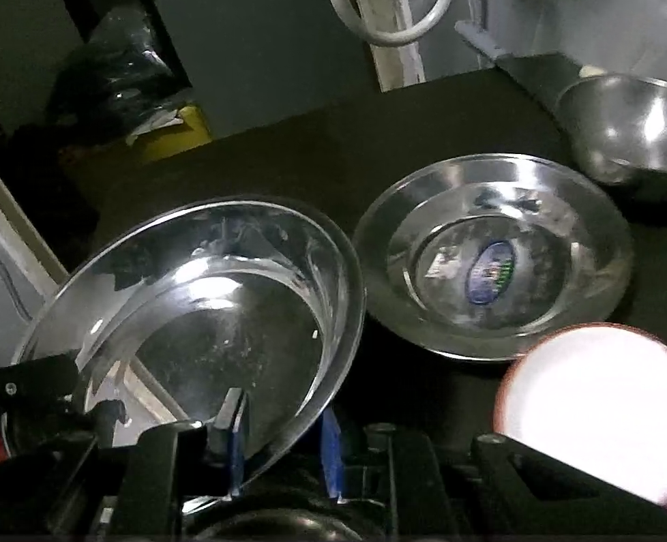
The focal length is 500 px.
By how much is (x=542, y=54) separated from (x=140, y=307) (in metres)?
0.489

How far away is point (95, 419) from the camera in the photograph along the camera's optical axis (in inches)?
7.27

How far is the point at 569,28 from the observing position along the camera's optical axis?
41.2cm

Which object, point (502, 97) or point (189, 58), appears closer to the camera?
point (502, 97)

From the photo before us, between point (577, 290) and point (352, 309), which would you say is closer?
point (352, 309)

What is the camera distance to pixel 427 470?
79 mm

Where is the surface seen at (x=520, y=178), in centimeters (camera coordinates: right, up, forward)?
(11.7, 5.7, 29.7)

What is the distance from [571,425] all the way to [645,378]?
0.125 feet

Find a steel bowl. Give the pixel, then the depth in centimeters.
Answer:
(644, 137), 29.2 centimeters

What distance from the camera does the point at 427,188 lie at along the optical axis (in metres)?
0.311

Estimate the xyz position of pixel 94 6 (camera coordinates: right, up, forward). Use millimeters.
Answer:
(-867, 1004, 1550)

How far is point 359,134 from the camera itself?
41.9cm

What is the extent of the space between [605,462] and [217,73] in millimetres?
1064

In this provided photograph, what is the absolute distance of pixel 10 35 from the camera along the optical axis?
132.8cm

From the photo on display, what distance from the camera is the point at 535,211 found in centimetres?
28.9

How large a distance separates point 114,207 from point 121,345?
0.869 ft

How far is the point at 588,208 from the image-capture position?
0.878 ft

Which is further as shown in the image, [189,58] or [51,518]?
[189,58]

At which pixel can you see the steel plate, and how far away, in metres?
(206, 314), 0.218 metres
